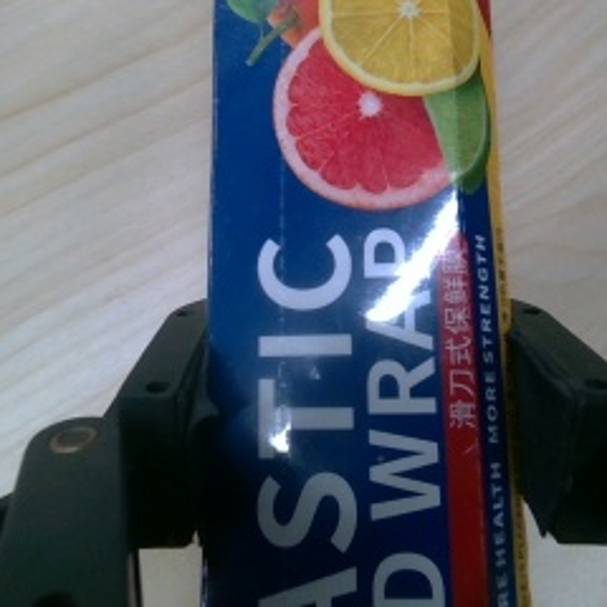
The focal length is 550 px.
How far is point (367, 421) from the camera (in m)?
0.080
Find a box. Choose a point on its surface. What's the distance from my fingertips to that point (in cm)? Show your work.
Where the fingertips would meet: pixel (348, 340), depth ≈ 11.4 cm
Box: pixel (365, 514), depth ≈ 7.7 cm
Forward = object depth − fingertip depth = 7.7 − 11.4 = -3.7 cm
Right of the fingertips ≈ -0.1 cm
Down from the fingertips ≈ 2.2 cm
Distance = √(forward² + right² + down²) = √((-3.7)² + (-0.1)² + 2.2²) = 4.3 cm
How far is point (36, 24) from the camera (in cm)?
15.6
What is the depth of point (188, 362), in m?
0.079
